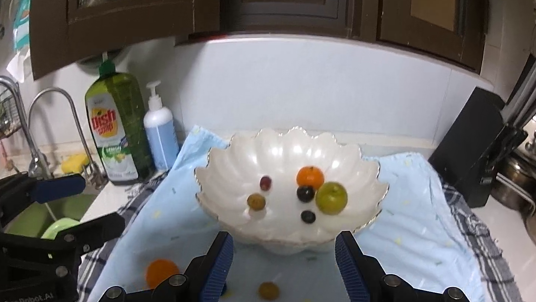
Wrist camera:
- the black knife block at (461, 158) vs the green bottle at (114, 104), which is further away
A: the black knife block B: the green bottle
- A
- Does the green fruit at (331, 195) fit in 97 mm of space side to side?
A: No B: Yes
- B
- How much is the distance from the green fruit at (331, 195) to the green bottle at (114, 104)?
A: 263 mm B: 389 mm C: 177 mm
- B
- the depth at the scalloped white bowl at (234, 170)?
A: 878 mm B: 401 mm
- B
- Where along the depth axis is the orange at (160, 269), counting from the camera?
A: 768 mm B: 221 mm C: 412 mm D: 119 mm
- B
